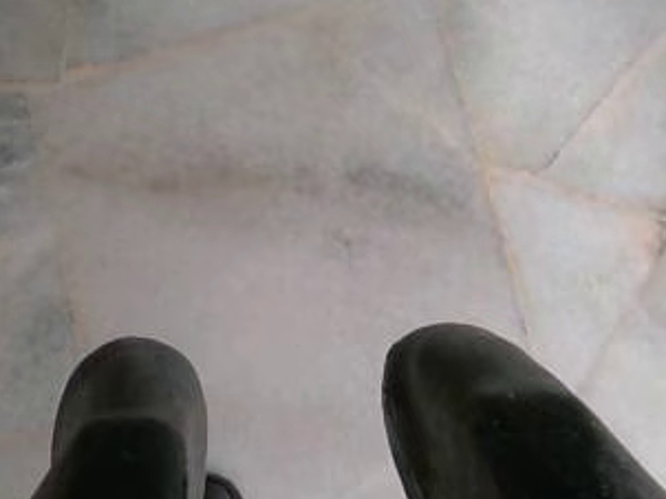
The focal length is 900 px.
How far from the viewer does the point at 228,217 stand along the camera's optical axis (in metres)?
0.636

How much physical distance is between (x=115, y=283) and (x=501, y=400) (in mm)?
566

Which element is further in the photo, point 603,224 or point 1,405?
point 603,224

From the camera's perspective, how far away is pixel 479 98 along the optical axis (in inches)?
26.37

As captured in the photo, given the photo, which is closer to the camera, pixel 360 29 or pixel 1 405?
pixel 1 405

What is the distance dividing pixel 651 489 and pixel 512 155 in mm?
610

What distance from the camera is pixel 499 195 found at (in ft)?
2.165

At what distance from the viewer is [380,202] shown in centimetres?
65.0

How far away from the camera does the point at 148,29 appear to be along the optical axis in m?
0.652

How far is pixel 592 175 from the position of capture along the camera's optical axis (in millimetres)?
670

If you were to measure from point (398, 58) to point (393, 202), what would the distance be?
104 mm

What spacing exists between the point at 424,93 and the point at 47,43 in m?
0.275

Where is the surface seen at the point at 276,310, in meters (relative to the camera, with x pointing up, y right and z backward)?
(-0.043, -0.041, -0.630)

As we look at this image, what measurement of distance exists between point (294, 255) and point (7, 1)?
282mm

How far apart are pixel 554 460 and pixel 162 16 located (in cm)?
62.9

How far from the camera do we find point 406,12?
675 mm

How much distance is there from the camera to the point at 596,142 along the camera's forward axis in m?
0.675

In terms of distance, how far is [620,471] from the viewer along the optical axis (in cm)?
7.0

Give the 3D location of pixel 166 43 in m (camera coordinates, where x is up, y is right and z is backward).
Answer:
(0.149, -0.122, -0.651)

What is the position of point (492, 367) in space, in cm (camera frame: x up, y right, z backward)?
(-1.1, 1.5, -8.7)
